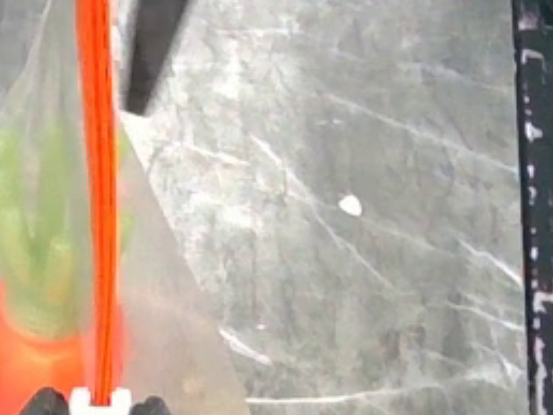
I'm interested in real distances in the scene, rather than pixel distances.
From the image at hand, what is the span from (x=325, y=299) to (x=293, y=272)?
18 millimetres

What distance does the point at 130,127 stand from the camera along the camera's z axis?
429 millimetres

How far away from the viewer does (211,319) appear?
386 millimetres

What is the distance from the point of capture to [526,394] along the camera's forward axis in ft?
1.25

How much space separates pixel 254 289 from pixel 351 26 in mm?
143

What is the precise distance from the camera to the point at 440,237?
411mm

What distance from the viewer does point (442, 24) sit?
464 mm

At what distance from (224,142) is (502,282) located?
0.13 metres

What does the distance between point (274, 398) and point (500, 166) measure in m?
0.15

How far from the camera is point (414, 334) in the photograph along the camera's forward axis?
38.9 centimetres

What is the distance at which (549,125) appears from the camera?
17.26 inches

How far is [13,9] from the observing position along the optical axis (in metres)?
0.46

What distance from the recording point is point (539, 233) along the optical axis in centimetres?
41.3

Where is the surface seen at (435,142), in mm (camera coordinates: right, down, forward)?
(69, -27, 433)

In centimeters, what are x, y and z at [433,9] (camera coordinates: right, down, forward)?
(7.2, -9.3, 46.8)

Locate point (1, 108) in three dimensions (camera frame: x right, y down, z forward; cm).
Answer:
(-13.1, -4.7, 43.2)
